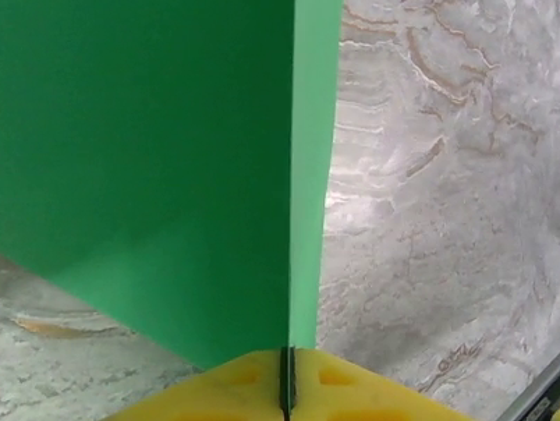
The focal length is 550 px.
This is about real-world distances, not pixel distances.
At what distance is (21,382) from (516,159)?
228mm

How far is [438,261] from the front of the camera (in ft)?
0.754

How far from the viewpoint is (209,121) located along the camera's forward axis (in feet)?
0.239

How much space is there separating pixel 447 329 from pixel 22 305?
20.3cm

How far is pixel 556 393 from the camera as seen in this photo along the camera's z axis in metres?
0.440

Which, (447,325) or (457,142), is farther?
(447,325)

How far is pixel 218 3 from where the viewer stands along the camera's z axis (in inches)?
2.60

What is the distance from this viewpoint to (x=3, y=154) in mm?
85

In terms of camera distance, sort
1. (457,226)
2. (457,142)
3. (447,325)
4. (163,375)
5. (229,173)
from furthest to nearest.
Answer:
(447,325) → (457,226) → (457,142) → (163,375) → (229,173)

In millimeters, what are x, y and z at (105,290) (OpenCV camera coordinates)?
(-29, 13, 92)

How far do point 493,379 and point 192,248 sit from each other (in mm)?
301

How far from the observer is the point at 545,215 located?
1.029 ft

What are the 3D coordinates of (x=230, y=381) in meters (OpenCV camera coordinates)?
(-0.007, 0.024, 0.079)

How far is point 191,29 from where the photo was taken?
69 millimetres

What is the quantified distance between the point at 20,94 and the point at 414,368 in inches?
8.28

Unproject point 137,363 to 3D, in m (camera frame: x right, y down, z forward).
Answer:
(-0.034, 0.036, 0.131)

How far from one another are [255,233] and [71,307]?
0.056m

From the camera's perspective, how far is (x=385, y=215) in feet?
0.624

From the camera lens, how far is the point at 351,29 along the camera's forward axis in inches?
5.86

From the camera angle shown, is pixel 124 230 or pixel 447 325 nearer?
pixel 124 230

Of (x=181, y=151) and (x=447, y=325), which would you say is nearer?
(x=181, y=151)

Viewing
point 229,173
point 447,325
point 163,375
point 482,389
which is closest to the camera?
point 229,173

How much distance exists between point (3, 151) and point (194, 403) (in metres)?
0.048
